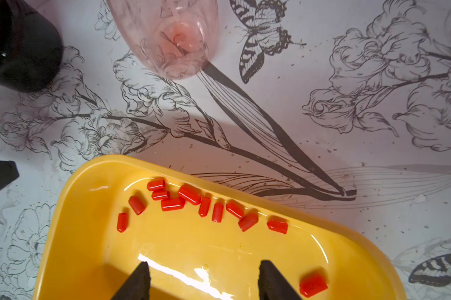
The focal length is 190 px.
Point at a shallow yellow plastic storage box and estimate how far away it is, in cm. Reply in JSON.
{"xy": [203, 257], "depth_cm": 19.3}
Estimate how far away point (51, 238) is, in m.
0.149
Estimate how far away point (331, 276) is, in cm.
17.2
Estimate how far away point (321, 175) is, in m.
0.181
